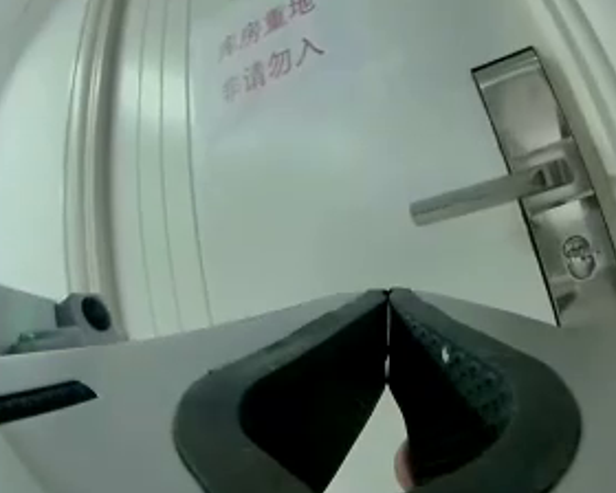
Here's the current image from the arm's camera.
Between the point at (471, 150) and the point at (344, 225), the lens is nearest to the point at (471, 150).
The point at (119, 207) appears at a camera distance of 616 millimeters.
In this photo, of the point at (130, 225) and the point at (216, 265), the one closer to the camera is the point at (216, 265).
The depth of the point at (452, 232) is 305 millimeters.
Looking through the camera, the point at (196, 207) is about 492 millimeters away.
The estimated distance from the point at (452, 232) to the point at (196, 207) is 356 millimeters.
A straight line from the point at (119, 207) to the point at (471, 150) would be 612 millimeters long.
